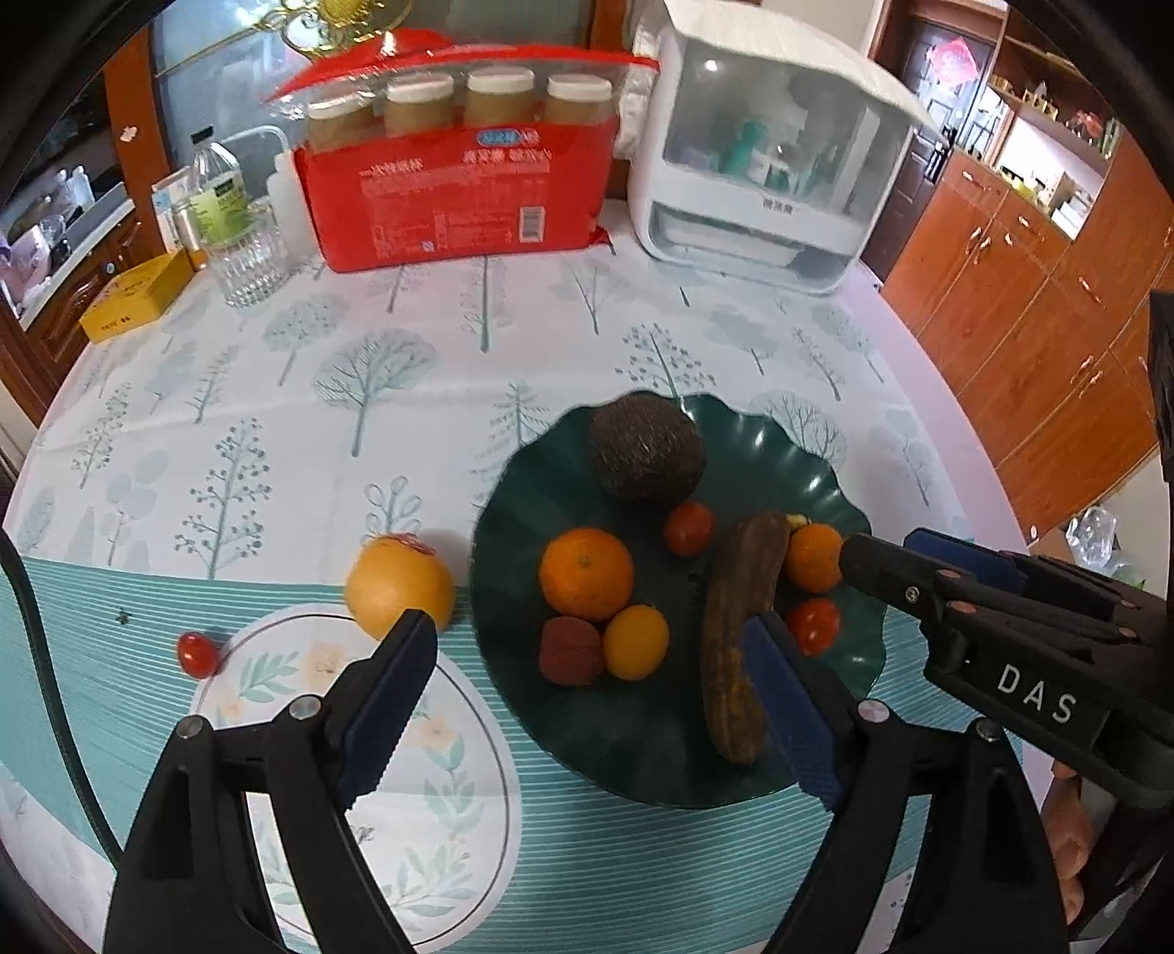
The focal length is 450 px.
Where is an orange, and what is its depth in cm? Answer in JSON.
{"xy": [585, 571], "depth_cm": 20.5}
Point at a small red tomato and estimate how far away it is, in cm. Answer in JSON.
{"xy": [813, 621], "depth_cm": 21.1}
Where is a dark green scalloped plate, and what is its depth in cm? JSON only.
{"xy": [637, 740], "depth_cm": 19.1}
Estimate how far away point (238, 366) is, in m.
0.297
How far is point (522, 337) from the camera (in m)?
0.337
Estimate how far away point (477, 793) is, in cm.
18.0
